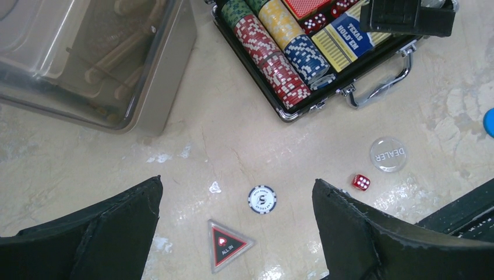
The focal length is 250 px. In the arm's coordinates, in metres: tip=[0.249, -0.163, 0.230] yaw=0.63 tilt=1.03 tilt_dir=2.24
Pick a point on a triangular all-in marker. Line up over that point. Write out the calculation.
Triangular all-in marker: pixel (230, 243)
Spot straight below the gripper: (255, 187)
Error right in the picture ≈ -0.032 m
Error up in the picture ≈ -0.077 m
Picture right, in the arm's axes = (cos(yaw), sin(yaw)) = (cos(0.63), sin(0.63)) = (0.808, 0.589)
Picture up, in the arm's axes = (-sin(yaw), cos(yaw)) = (-0.589, 0.808)
Move = error right × picture right + error up × picture up = -0.032 × (0.808, 0.589) + (-0.077) × (-0.589, 0.808) = (0.019, -0.081) m
Goal = tip + move = (0.249, -0.163) + (0.019, -0.081) = (0.268, -0.244) m
Length of the move = √(0.019² + (-0.081)²) = 0.083 m
Lined up already (within 0.02 m)? 0.083 ≥ 0.02, so no
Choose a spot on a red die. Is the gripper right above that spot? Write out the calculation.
Red die: pixel (360, 182)
Spot straight below the gripper: (255, 187)
Error right in the picture ≈ 0.146 m
Error up in the picture ≈ 0.006 m
Picture right, in the arm's axes = (cos(yaw), sin(yaw)) = (cos(0.63), sin(0.63)) = (0.808, 0.589)
Picture up, in the arm's axes = (-sin(yaw), cos(yaw)) = (-0.589, 0.808)
Move = error right × picture right + error up × picture up = 0.146 × (0.808, 0.589) + 0.006 × (-0.589, 0.808) = (0.114, 0.091) m
Goal = tip + move = (0.249, -0.163) + (0.114, 0.091) = (0.363, -0.072) m
Length of the move = √(0.114² + 0.091²) = 0.146 m
Lined up (within 0.02 m)? 0.146 ≥ 0.02, so no
